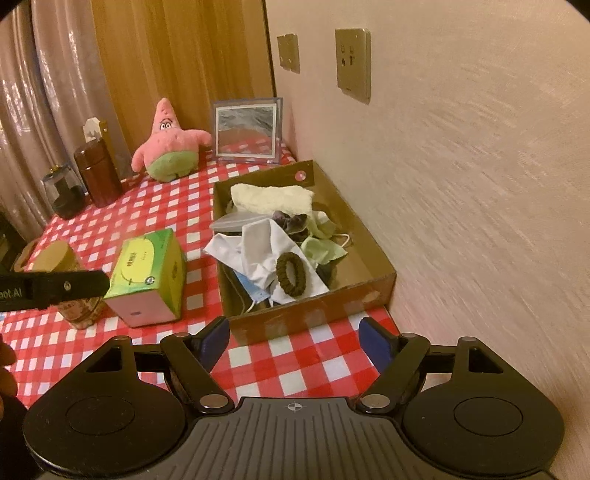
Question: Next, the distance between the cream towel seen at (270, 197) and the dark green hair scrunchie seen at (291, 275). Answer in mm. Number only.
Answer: 163

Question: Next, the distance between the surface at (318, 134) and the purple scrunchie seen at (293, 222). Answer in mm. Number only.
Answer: 209

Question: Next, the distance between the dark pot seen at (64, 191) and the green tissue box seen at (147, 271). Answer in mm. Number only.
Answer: 623

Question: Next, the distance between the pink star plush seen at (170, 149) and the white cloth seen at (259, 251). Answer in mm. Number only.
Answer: 482

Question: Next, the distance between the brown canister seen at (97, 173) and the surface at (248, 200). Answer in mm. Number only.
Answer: 523

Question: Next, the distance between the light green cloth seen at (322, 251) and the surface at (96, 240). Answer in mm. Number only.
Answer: 561

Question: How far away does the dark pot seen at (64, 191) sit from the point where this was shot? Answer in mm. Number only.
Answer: 622

